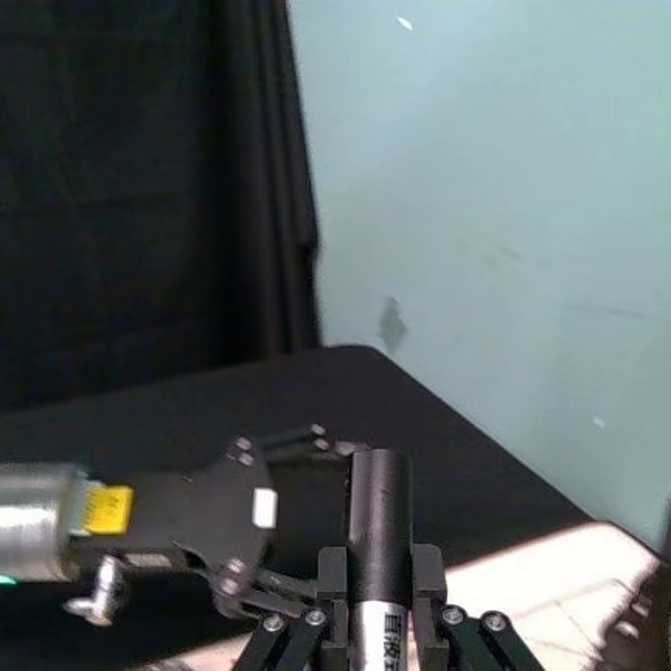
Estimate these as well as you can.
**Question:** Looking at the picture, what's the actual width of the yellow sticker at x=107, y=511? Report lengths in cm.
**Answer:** 2.1 cm

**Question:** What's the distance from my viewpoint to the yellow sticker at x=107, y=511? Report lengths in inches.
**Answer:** 11.5 in

